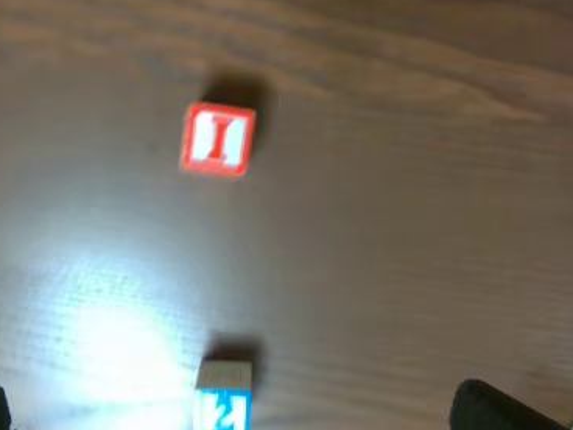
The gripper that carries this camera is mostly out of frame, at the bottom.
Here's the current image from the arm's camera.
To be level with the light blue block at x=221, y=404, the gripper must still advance 13.2 centimeters.
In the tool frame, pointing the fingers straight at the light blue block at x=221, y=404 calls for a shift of 0.1 centimeters to the left and 11.9 centimeters down.
